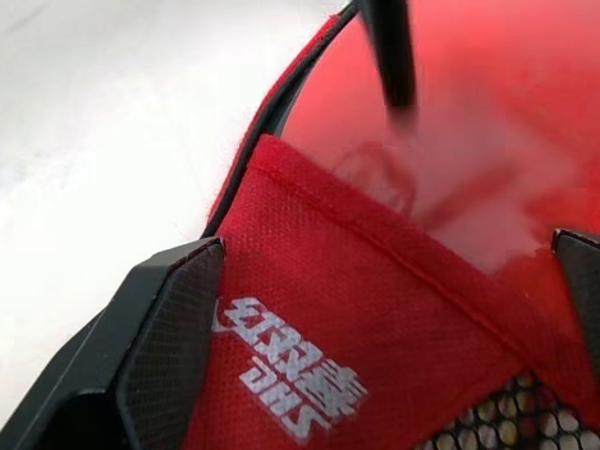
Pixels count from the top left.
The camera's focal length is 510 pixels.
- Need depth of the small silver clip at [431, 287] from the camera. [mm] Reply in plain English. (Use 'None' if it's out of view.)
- None
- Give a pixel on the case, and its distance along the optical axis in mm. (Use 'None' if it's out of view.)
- [317, 376], 93 mm
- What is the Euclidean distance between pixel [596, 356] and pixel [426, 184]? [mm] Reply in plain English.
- Roughly 47 mm in a straight line.
